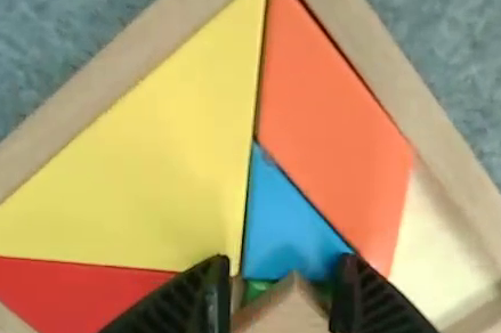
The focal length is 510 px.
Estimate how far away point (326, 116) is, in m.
0.112
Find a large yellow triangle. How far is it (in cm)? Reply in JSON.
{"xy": [150, 163], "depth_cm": 11.6}
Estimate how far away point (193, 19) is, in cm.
10.7
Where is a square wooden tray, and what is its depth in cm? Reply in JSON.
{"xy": [377, 72], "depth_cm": 10.9}
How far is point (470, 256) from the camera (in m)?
0.133
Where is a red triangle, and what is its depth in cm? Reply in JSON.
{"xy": [81, 300], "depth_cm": 12.9}
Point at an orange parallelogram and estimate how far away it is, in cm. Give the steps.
Position in the image: (325, 123)
Edges: (279, 163), (369, 94)
Apparent size = √((369 − 279)² + (163 − 94)²) = 113 px
True size ≈ 2.5 cm
Distance from the camera = focal length × true size / apparent size = 510 × 2.5 / 113 = 11.3 cm
